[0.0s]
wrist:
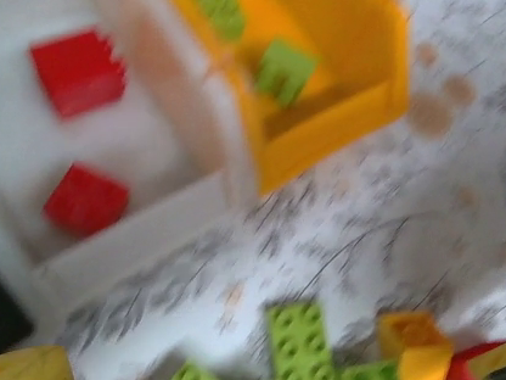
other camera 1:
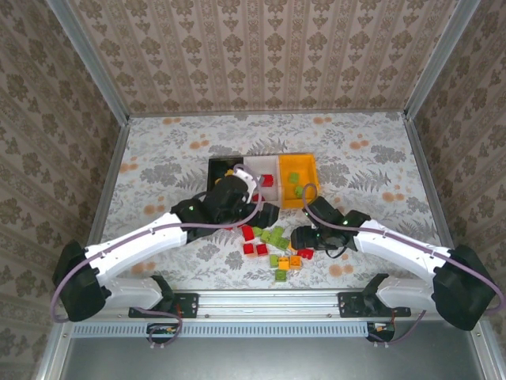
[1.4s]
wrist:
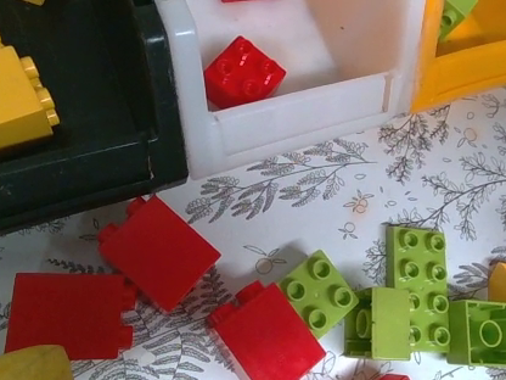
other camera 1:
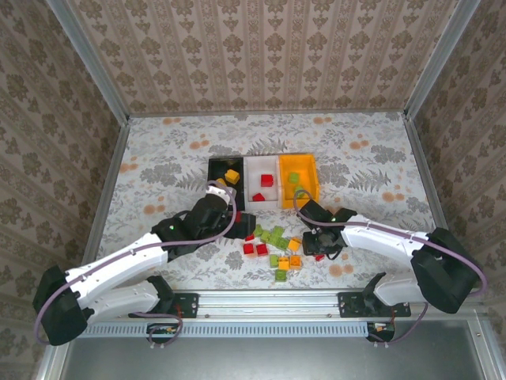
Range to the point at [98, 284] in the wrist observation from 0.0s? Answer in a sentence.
Relative to the camera, the point at [98, 284] in the wrist observation from 0.0s sits at a depth of 22.8 centimeters.

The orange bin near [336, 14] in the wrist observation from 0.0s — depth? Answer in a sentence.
The camera sees the orange bin near [336, 14] in the wrist observation from 0.0s at a depth of 30.3 centimeters.

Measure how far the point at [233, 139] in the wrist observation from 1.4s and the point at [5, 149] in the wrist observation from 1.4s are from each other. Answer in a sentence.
The straight-line distance between the point at [233, 139] in the wrist observation from 1.4s and the point at [5, 149] in the wrist observation from 1.4s is 9.9 centimeters.

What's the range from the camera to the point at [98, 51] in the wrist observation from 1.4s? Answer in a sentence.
From the look of it, the point at [98, 51] in the wrist observation from 1.4s is 24.7 centimeters from the camera.

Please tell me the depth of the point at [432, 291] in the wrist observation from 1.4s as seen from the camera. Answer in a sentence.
The camera sees the point at [432, 291] in the wrist observation from 1.4s at a depth of 24.1 centimeters.

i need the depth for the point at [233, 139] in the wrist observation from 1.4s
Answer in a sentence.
The distance from the camera to the point at [233, 139] in the wrist observation from 1.4s is 21.0 centimeters.

